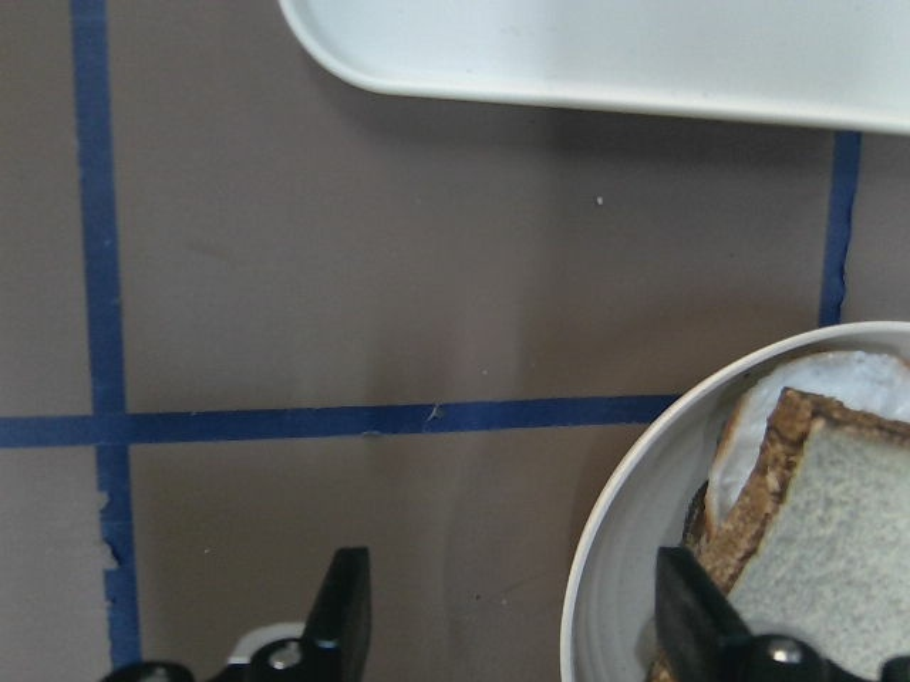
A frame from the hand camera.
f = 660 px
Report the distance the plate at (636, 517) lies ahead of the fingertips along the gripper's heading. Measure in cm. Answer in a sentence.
To be level with the plate at (636, 517), the gripper must still advance 5.9 cm.

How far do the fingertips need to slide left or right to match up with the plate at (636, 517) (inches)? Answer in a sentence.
The lateral shift required before the jaws line up with the plate at (636, 517) is 1.8 in right.

